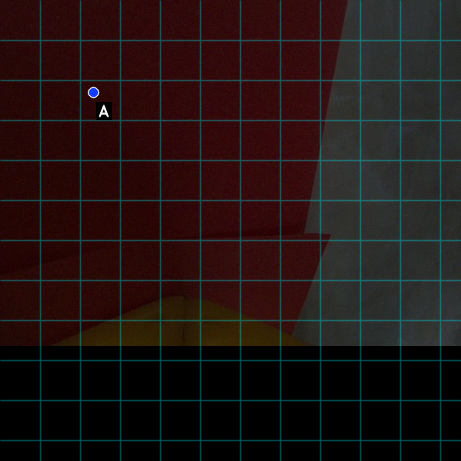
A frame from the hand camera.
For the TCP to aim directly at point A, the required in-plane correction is 0.016 meters to the left and 0.052 meters up.
